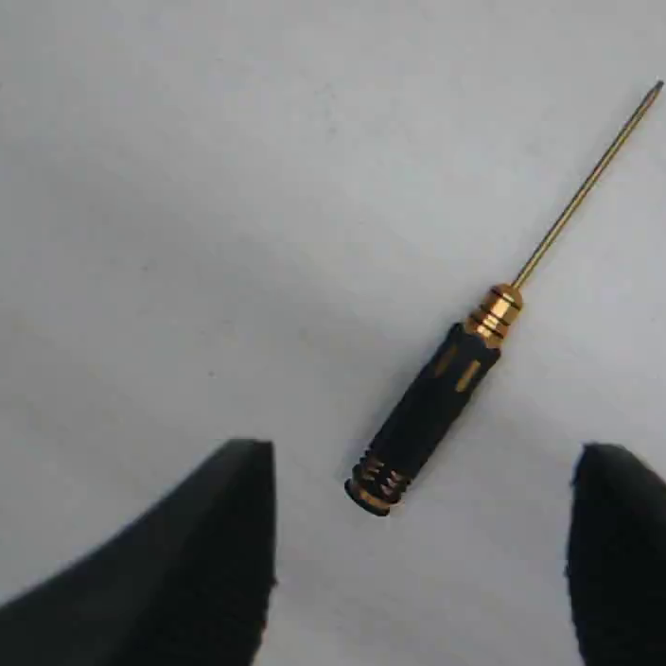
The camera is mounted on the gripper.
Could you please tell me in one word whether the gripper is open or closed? Open
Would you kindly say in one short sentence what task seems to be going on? The gripper seems to be getting ready to pick up a screwdriver from a pale surface.
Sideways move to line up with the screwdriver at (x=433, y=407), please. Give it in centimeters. right: 0.6 cm
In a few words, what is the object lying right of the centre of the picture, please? A black and gold screwdriver
